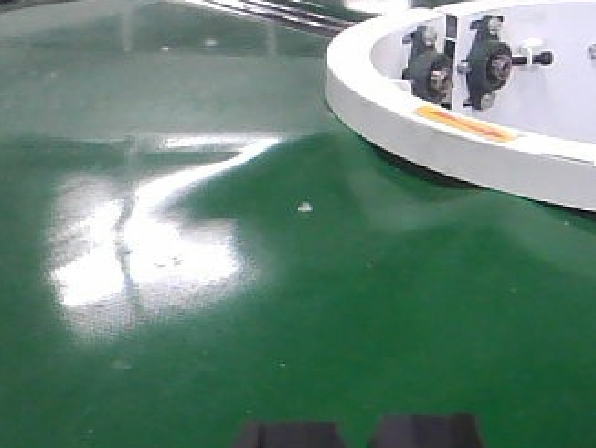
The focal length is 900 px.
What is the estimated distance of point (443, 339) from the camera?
16.86 inches

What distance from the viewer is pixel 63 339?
1.436 feet

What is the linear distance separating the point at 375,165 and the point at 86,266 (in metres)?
0.21

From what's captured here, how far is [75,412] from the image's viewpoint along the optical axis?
15.06 inches

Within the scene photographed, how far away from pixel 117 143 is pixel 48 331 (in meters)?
0.27

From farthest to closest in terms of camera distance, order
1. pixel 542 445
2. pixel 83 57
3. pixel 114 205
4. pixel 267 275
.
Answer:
1. pixel 83 57
2. pixel 114 205
3. pixel 267 275
4. pixel 542 445

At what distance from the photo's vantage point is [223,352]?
425 mm

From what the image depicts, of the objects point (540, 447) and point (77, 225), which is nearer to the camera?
point (540, 447)

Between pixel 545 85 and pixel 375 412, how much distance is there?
846mm

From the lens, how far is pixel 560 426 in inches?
14.85

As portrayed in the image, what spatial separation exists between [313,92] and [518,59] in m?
0.38

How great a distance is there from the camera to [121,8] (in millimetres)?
1299

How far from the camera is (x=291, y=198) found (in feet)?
1.93

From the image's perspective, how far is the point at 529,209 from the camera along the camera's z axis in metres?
0.54

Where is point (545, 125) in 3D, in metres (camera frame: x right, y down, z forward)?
(0.319, -0.127, 1.156)

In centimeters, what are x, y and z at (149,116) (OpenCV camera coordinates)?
(-12.3, -8.9, 76.2)

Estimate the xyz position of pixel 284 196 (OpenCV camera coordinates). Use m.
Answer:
(-0.009, -0.018, 0.591)

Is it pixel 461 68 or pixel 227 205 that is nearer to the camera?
pixel 227 205

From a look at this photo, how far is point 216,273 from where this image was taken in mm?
495

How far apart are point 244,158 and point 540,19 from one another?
0.57m

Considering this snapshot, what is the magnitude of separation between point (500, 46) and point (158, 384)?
2.491 ft

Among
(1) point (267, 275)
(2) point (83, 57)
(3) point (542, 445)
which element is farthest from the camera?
(2) point (83, 57)

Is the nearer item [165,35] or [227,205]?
[227,205]
